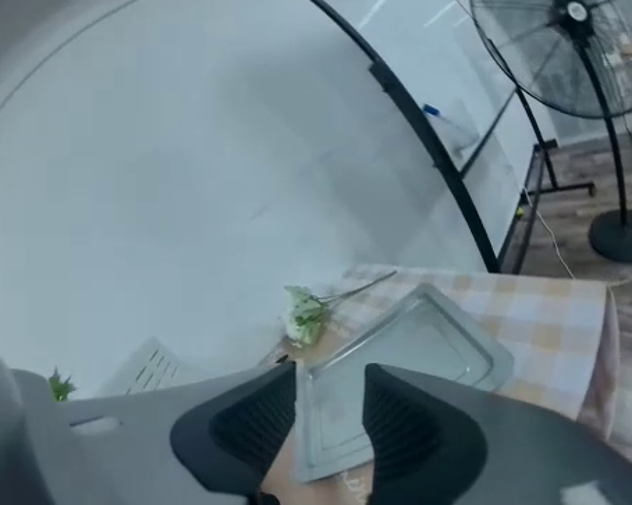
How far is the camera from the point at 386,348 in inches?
11.94

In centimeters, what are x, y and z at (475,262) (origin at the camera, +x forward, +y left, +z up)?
(91.6, -82.1, -4.3)

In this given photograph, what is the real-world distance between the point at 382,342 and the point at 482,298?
0.171 meters

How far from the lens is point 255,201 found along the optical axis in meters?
0.566

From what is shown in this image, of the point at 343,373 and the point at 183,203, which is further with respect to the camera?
the point at 183,203

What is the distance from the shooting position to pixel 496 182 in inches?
38.53

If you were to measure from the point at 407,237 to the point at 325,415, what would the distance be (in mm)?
657

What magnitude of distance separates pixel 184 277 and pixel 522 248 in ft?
5.377

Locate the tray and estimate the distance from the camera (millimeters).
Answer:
(398, 356), 274 millimeters

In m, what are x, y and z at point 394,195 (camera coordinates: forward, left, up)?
(0.726, -0.284, 0.212)

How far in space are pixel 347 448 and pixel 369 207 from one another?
646mm

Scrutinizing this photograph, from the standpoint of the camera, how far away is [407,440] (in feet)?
0.198

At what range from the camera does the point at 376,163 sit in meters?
0.700

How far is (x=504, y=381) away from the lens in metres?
0.144

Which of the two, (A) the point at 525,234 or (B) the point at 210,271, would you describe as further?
(A) the point at 525,234

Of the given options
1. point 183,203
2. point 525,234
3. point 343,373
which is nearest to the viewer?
point 343,373

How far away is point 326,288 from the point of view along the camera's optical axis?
0.633 metres

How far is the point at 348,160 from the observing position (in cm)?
66.3
